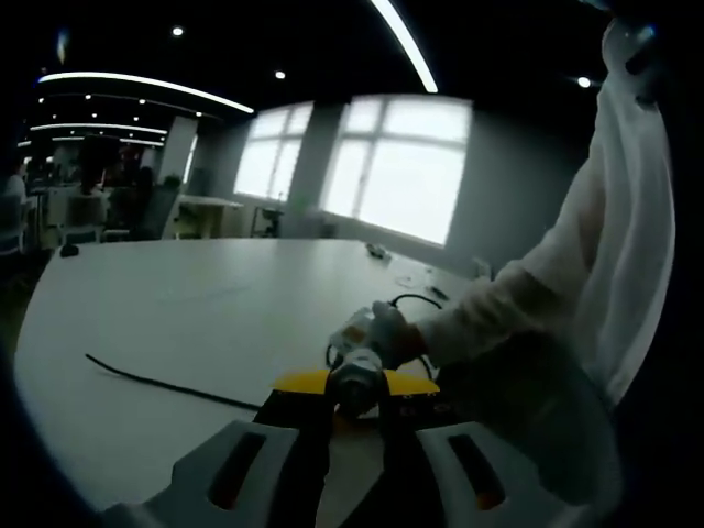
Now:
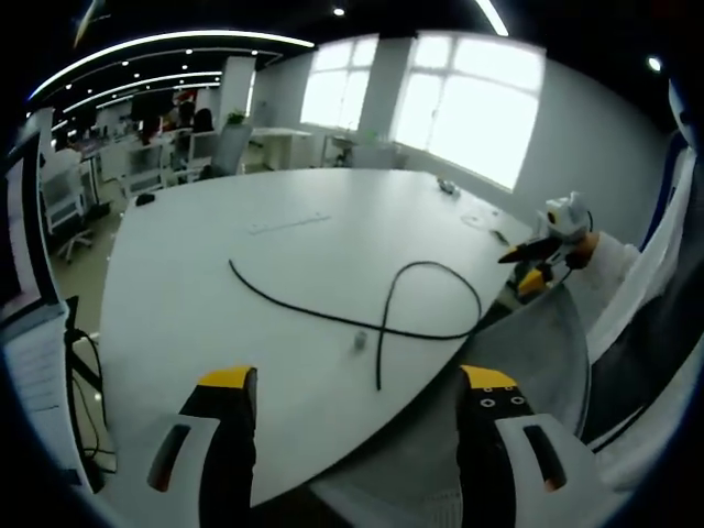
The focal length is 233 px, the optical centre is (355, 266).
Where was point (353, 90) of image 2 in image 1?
[285, 160]
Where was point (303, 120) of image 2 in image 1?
[236, 190]
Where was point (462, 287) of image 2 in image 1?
hidden
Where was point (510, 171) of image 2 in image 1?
[439, 227]
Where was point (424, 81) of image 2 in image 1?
[354, 147]
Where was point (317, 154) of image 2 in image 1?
[247, 226]
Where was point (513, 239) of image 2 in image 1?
[450, 292]
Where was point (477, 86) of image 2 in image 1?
[405, 147]
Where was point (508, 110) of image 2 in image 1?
[436, 167]
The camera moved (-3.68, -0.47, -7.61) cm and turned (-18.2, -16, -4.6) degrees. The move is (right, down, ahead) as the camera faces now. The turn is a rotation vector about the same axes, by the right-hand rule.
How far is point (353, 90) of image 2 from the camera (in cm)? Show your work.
Match in image 1: (285, 160)
Lens distortion: too large to triangulate
Estimated depth ≈ 268.8 cm
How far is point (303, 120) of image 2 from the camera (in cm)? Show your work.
Match in image 1: (236, 190)
Lens distortion: too large to triangulate
Estimated depth ≈ 361.9 cm
